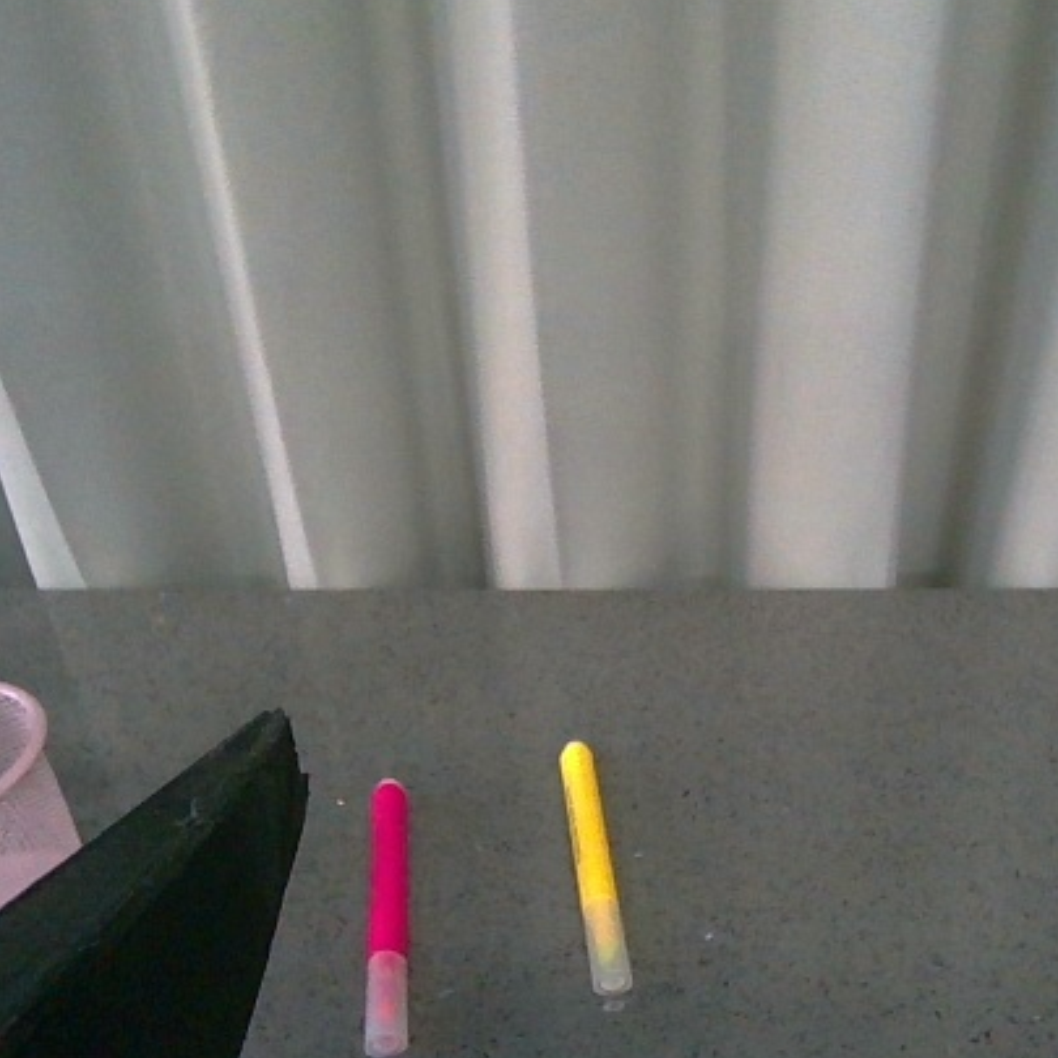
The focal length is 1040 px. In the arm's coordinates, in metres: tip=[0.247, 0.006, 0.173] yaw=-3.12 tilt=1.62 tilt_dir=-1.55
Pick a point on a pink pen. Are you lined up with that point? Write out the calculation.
Pink pen: pixel (387, 920)
Spot straight below the gripper: below the picture
Offset right in the picture ≈ -0.110 m
Offset up in the picture ≈ 0.220 m
Picture right, in the arm's axes = (cos(yaw), sin(yaw)) = (cos(-3.12), sin(-3.12)) = (-1.000, -0.022)
Picture up, in the arm's axes = (-sin(yaw), cos(yaw)) = (0.022, -1.000)
Move = offset right · picture right + offset up · picture up = -0.110 · (-1.000, -0.022) + 0.220 · (0.022, -1.000) = (0.115, -0.218) m
New position = tip + move = (0.247, 0.006) + (0.115, -0.218) = (0.362, -0.212) m
Length of the move = √(0.115² + (-0.218)²) = 0.246 m
Lined up (within 0.02 m)? 0.246 ≥ 0.02, so no
